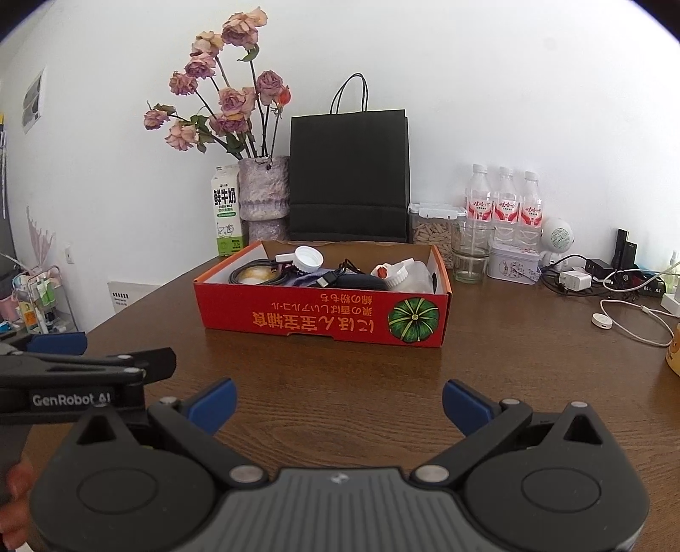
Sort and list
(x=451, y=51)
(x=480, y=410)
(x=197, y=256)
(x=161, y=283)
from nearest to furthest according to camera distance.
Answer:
(x=480, y=410)
(x=451, y=51)
(x=197, y=256)
(x=161, y=283)

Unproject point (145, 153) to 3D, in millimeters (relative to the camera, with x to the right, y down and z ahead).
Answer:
(-665, -519, 824)

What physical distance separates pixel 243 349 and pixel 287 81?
0.672m

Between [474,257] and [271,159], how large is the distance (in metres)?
0.469

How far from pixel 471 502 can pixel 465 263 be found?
0.557 m

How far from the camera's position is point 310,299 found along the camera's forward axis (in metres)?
0.366

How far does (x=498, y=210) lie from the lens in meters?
0.601

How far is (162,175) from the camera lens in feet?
2.759

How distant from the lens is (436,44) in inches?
20.31

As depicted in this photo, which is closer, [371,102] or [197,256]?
[371,102]

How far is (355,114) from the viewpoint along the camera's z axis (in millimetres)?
556

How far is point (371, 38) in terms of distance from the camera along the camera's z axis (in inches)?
21.45

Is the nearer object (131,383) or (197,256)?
(131,383)

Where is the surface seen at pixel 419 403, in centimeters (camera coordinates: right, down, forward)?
(7.3, 9.1, 28.3)

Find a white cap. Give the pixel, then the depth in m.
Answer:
[402,274], 0.431 m

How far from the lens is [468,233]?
53.0 cm

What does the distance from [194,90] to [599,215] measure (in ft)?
3.319

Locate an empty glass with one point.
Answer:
[469,257]

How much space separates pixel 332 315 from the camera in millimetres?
370

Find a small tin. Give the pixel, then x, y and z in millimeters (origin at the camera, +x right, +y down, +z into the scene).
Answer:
(514, 263), at (342, -85, 555)
